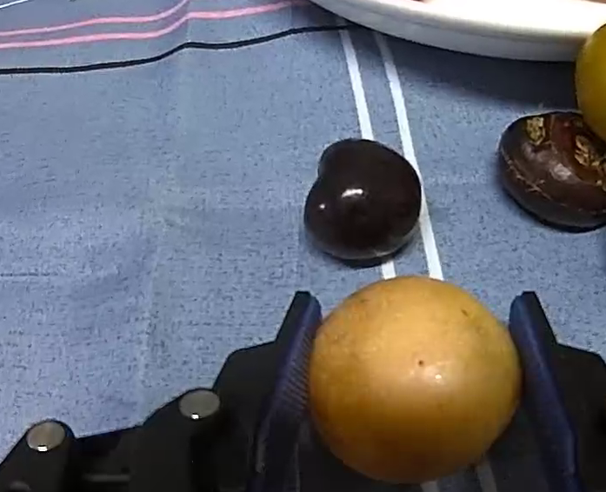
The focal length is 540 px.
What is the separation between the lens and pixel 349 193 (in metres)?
0.139

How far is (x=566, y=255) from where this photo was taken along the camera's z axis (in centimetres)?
14.5

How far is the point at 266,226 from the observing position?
159 mm

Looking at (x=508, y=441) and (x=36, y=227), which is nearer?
(x=508, y=441)

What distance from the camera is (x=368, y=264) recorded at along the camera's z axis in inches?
5.93

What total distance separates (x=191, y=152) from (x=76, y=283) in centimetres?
5.8

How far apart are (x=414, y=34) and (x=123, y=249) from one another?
11.9 centimetres

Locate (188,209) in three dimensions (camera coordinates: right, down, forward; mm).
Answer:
(-36, -10, 163)

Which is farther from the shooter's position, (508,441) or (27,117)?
(27,117)

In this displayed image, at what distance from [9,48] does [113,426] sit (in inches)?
7.35

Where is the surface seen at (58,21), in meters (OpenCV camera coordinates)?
(-0.125, -0.102, 0.227)

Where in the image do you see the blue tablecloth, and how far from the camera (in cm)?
(64, 182), 17.3 cm

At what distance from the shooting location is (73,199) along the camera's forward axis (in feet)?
0.553

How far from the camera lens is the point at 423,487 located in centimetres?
11.3

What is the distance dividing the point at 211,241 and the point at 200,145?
0.038 m

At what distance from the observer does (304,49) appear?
0.197 metres

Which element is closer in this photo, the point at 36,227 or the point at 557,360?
the point at 557,360

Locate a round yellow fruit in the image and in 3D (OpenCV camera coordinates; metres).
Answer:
[413, 379], at (0.019, 0.024, 0.092)

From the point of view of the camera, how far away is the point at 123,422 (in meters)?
0.129
